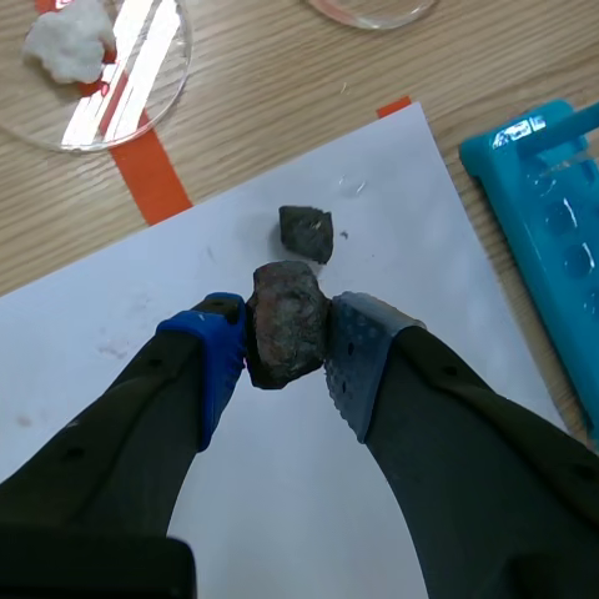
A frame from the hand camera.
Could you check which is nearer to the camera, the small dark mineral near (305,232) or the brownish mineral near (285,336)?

The brownish mineral

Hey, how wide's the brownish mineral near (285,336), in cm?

About 2.3cm

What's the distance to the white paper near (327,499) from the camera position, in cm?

About 20.1cm

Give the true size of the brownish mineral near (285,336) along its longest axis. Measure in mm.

About 35mm

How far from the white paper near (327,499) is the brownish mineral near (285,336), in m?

About 0.100m

